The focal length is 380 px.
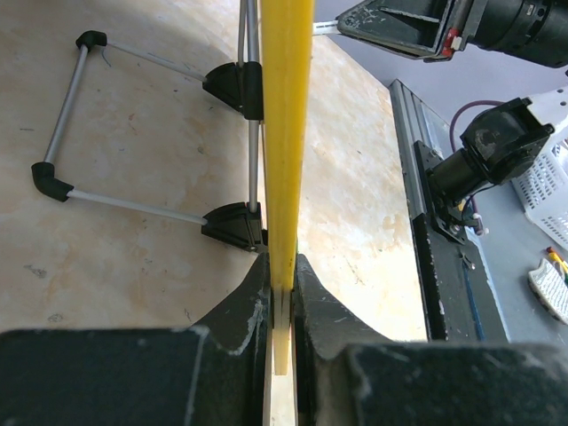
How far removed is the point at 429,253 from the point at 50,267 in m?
0.386

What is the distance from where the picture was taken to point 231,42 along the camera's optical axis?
0.438 m

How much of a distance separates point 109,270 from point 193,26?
0.998 feet

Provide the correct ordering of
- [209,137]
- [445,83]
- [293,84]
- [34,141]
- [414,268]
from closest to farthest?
[293,84]
[34,141]
[209,137]
[414,268]
[445,83]

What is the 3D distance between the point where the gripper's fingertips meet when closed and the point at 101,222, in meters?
0.131

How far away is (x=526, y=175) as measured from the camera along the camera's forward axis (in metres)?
0.855

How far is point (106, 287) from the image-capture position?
0.204 metres

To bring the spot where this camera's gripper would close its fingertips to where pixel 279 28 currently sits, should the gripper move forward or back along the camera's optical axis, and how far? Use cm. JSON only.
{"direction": "back", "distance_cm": 9.5}

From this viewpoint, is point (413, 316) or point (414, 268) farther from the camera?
point (414, 268)

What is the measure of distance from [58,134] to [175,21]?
21.4 cm

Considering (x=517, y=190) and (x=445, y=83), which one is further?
(x=517, y=190)

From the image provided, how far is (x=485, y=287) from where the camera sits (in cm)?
48.4

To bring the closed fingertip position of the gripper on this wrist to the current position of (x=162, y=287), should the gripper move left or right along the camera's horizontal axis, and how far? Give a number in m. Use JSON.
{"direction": "left", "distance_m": 0.071}

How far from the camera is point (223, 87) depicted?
0.350 m

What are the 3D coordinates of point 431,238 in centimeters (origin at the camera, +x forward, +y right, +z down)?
(46.9, 18.1, 3.1)

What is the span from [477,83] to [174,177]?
72.5 cm

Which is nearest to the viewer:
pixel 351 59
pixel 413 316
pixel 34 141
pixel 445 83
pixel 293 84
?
pixel 293 84

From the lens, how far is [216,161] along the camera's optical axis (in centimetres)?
31.4

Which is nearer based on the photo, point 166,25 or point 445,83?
point 166,25

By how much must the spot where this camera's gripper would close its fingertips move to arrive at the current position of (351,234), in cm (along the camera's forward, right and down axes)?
(22.8, 6.7, 0.2)

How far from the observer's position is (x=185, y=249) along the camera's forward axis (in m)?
0.249

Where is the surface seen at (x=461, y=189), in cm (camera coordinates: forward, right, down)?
(53.0, 24.7, -3.3)

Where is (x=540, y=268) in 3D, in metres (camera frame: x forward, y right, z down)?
(0.635, 0.427, 0.093)

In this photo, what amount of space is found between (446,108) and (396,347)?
0.888 metres

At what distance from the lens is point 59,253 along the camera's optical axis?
0.653ft

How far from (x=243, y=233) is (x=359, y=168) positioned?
0.842 feet

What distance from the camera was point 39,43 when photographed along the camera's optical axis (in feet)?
0.879
